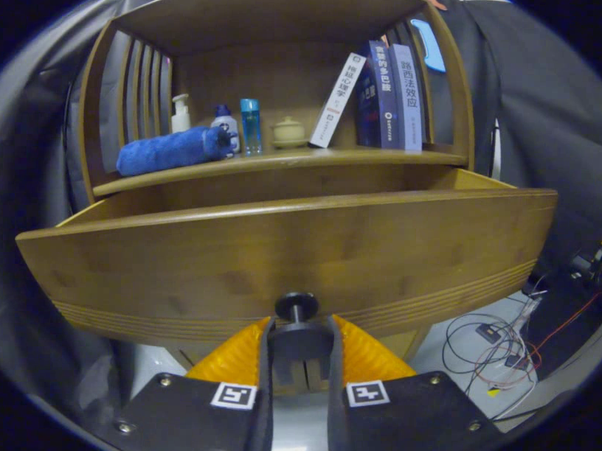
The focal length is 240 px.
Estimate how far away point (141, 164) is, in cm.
27.7
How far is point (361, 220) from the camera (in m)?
0.130
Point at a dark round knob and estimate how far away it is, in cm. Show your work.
Location: (296, 306)
Opposite edges: (275, 307), (317, 307)
Apparent size = 317 - 275 = 42 px
Physical size ≈ 2.6 cm
Depth = focal length · physical size / apparent size = 240 · 2.6 / 42 = 14.9 cm
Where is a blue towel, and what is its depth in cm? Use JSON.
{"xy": [188, 147], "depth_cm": 28.3}
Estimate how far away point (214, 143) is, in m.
0.296
